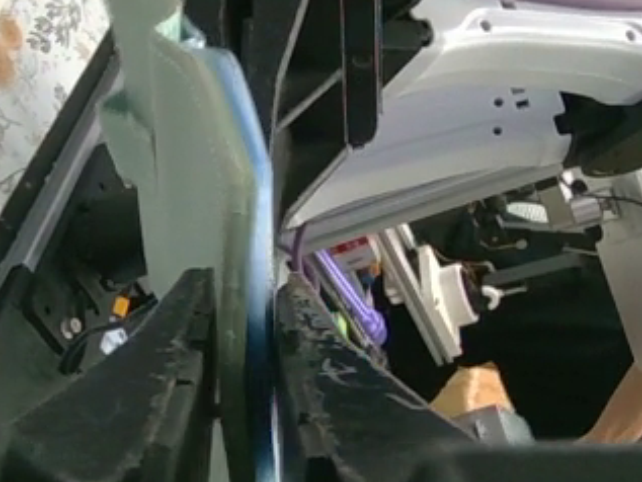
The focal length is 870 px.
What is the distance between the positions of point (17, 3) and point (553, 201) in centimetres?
75.3

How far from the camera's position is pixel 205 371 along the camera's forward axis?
0.362ft

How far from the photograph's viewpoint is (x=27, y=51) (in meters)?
0.63

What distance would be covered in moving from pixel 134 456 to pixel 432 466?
40mm

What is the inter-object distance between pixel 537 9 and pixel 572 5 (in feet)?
0.07

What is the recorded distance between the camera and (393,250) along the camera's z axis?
151.4cm

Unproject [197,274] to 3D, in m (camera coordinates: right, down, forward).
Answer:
(-0.019, 0.005, 0.136)

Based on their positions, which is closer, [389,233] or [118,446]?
[118,446]

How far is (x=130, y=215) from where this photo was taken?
608mm

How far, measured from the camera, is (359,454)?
2.94 inches

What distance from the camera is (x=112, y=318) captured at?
61.1 centimetres

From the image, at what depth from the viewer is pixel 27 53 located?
0.63 metres

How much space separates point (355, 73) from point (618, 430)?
118.9 centimetres

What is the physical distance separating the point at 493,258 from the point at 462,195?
1.02 metres

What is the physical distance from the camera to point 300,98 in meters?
0.23

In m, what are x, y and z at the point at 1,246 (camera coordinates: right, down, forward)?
(-0.202, 0.003, 0.535)

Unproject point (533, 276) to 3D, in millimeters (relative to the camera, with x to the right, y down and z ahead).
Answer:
(385, 62, 1638)

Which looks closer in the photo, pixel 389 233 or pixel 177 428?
pixel 177 428

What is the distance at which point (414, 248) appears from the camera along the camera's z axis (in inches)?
64.68
